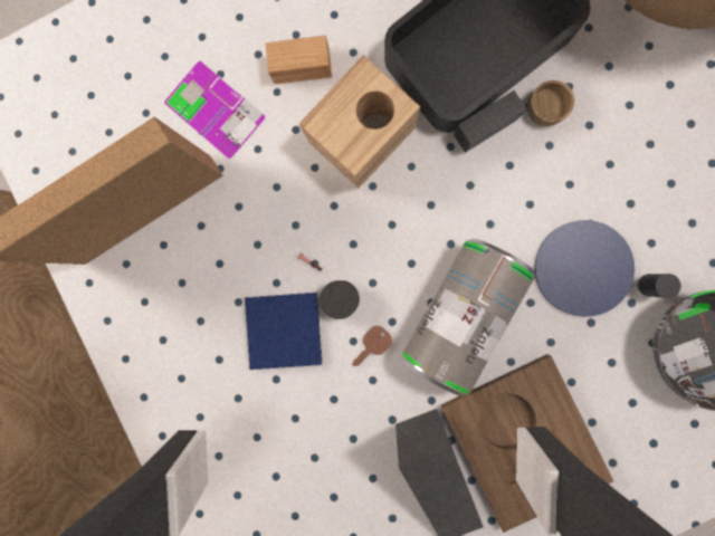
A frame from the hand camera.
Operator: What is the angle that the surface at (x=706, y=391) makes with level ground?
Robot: 52°.
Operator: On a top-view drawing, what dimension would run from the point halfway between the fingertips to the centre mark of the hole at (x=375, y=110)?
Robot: 19 cm.
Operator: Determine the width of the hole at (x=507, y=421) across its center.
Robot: 5 cm.
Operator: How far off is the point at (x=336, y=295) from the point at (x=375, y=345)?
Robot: 6 cm.
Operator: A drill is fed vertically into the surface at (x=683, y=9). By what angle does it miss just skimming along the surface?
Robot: 15°.
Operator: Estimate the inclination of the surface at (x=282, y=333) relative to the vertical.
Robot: 90°.
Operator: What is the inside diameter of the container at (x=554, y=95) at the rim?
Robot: 3 cm.
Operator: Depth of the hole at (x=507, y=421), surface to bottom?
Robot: 1 cm.
